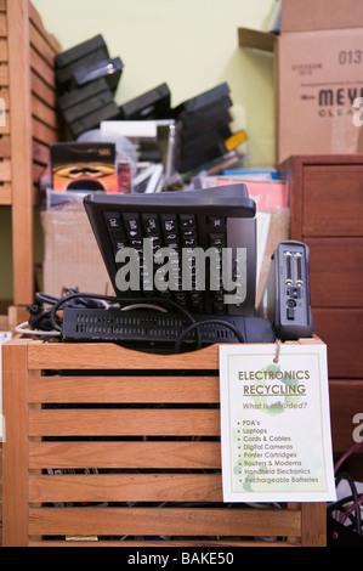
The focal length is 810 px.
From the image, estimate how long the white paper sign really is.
Approximately 19.2 centimeters.

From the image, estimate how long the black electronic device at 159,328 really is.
Approximately 27.3 centimeters.

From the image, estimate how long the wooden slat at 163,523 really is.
Approximately 33.6 centimeters.

